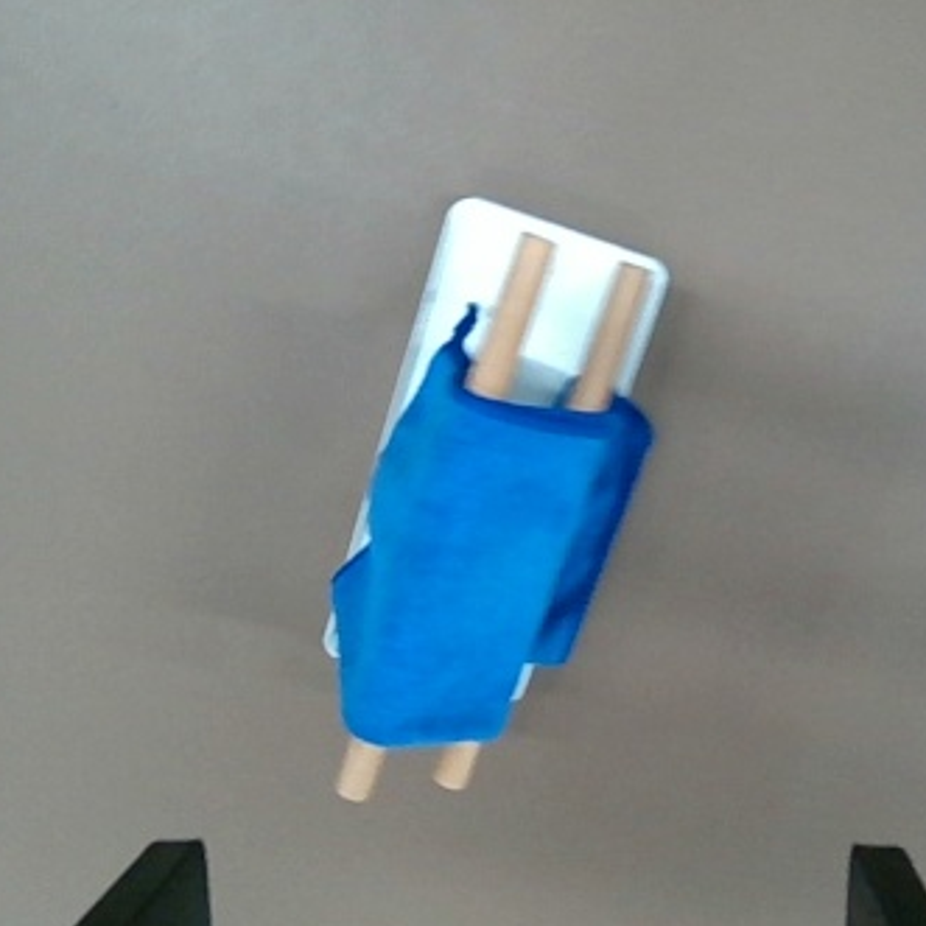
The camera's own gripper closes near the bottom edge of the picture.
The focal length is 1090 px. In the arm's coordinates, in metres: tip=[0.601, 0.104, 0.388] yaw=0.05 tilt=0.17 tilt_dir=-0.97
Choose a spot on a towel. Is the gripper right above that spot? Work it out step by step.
Towel: at (496, 502)
Going straight down, the gripper lands at: (506, 505)
Offset right in the picture ≈ -0.004 m
Offset up in the picture ≈ 0.002 m
Picture right, in the arm's axes = (cos(yaw), sin(yaw)) = (cos(0.05), sin(0.05)) = (0.999, 0.050)
Picture up, in the arm's axes = (-sin(yaw), cos(yaw)) = (-0.050, 0.999)
Move = offset right × picture right + offset up × picture up = -0.004 × (0.999, 0.050) + 0.002 × (-0.050, 0.999) = (-0.004, 0.002) m
New position = tip + move = (0.601, 0.104) + (-0.004, 0.002) = (0.597, 0.106) m
Length of the move = √((-0.004)² + 0.002²) = 0.004 m
Lined up (within 0.02 m)? 0.004 < 0.02, so yes
